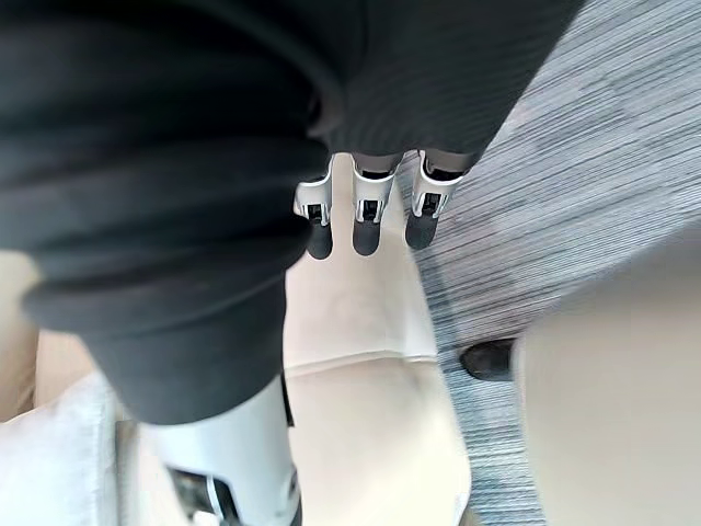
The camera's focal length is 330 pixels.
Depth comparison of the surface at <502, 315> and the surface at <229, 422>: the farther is the surface at <502, 315>.
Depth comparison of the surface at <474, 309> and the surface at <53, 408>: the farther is the surface at <474, 309>.
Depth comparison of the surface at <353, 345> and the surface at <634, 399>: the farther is the surface at <353, 345>.
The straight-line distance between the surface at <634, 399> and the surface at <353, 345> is 21.2 cm.
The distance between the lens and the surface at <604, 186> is 53.8 cm.
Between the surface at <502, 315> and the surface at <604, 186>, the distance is 26.1 cm.
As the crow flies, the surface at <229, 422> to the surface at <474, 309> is 60.2 cm.
